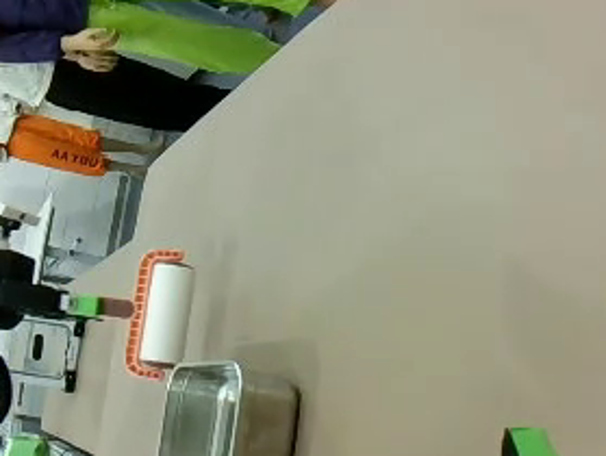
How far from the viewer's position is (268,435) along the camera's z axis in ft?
1.89

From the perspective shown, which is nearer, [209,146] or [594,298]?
[594,298]

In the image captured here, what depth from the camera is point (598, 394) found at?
13.60 inches

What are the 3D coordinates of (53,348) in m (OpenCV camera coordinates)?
(-0.872, 0.419, 2.645)

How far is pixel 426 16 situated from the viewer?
576mm

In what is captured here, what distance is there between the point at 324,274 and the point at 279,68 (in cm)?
30.2

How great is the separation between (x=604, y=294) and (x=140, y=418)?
0.75 metres

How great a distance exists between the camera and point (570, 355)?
1.213 ft

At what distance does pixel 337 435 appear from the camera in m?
0.55

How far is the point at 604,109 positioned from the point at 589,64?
0.03 meters

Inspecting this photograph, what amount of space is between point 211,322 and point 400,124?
0.35 meters

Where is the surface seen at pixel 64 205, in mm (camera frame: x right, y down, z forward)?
(-1402, -139, 4499)

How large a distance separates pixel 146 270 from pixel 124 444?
340 millimetres

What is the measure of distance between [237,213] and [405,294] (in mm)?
356

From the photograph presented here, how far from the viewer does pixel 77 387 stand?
250.9 cm

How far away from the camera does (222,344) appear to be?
78.2 cm

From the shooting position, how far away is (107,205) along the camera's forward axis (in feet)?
15.14

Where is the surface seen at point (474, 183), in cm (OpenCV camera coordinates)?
(10.5, -2.7, 47.5)

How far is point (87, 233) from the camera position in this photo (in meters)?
4.53
